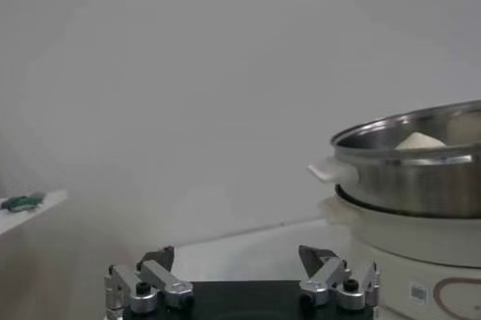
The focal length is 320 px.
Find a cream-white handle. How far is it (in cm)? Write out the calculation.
Location: (330, 170)
Edges: (309, 170), (356, 170)
Span in pixels = 356 - 309 = 47 px
Actual span ≈ 6.2 cm
Distance from the camera = focal length × actual span / span in pixels = 320 × 6.2 / 47 = 42.2 cm
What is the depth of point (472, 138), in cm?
49.3
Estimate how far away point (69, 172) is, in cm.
76.2
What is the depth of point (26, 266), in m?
0.83
